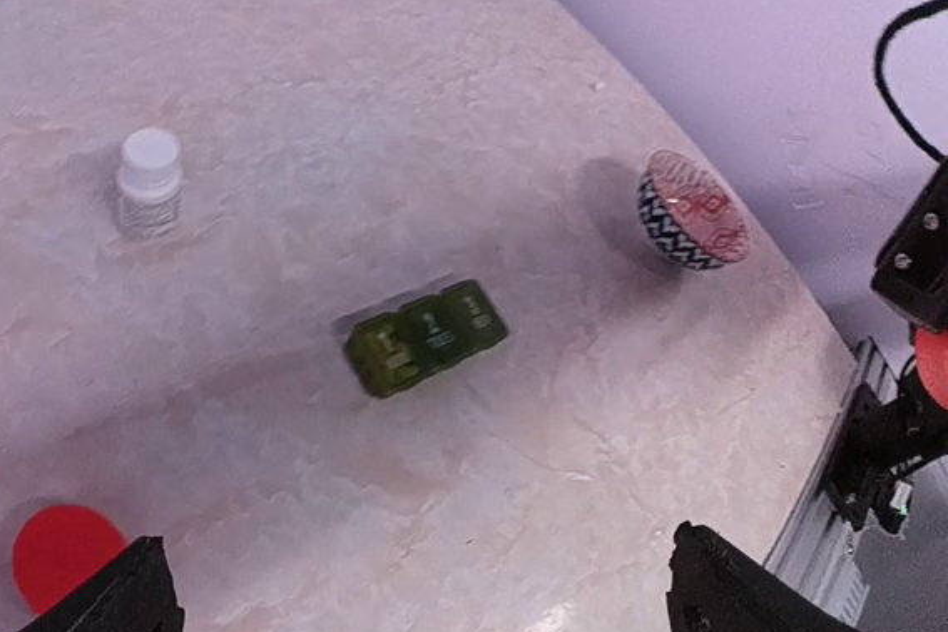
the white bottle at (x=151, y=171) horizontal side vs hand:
left
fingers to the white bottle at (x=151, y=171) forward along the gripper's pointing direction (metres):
0.19
